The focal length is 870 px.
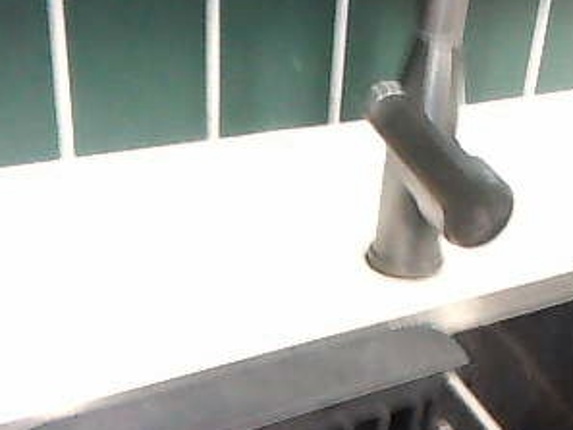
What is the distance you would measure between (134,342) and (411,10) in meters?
0.248

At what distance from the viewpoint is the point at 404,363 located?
0.433 meters

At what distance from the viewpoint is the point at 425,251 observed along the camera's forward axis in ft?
1.631

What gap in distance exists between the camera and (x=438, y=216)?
431 millimetres

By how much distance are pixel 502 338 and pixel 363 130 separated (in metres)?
0.161

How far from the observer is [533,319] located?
48.1 cm

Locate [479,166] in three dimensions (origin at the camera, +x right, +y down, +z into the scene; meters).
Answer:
(0.094, -0.023, 0.420)

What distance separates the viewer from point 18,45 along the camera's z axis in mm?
446

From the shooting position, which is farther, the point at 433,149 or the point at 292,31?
the point at 292,31

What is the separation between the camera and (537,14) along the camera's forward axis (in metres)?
0.567

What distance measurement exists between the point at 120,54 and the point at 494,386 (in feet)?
0.895

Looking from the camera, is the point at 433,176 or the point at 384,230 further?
the point at 384,230

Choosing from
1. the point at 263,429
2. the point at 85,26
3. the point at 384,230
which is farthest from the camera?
the point at 384,230

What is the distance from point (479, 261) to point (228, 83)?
0.184 m

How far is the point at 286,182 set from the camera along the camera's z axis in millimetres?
544

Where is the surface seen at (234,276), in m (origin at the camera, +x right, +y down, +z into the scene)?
(-0.028, 0.034, 0.505)

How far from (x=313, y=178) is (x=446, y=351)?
156 mm

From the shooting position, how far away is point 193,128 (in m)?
0.509

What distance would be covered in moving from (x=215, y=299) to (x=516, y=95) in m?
0.260

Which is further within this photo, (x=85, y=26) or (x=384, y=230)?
(x=384, y=230)

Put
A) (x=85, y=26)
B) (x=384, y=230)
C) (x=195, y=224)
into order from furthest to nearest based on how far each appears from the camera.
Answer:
(x=195, y=224), (x=384, y=230), (x=85, y=26)

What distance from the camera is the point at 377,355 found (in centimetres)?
43.7

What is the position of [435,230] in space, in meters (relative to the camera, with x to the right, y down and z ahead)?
(0.084, 0.009, 0.492)
